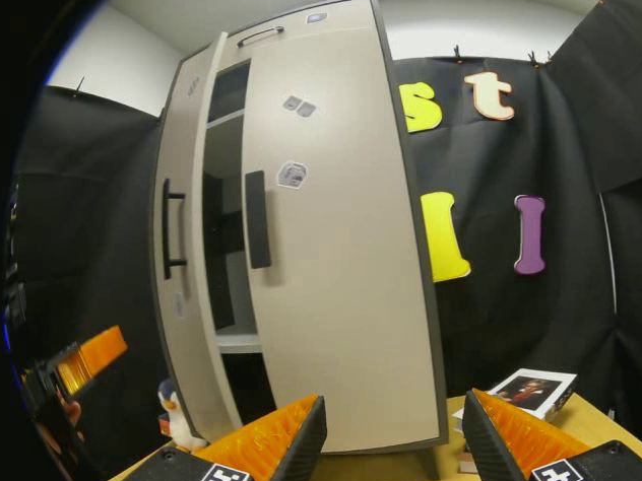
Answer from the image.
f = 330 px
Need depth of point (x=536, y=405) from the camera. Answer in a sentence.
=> The distance from the camera to point (x=536, y=405) comes out to 0.414m.
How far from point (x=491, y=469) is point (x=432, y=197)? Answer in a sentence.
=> Taking depth into account, point (x=432, y=197) and point (x=491, y=469) are 0.945m apart.
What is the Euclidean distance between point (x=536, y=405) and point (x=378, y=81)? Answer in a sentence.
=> Point (x=536, y=405) and point (x=378, y=81) sit about 0.708m from each other.
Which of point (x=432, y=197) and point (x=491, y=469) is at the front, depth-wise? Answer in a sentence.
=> Of the two, point (x=432, y=197) and point (x=491, y=469), the one nearest the camera is point (x=491, y=469).
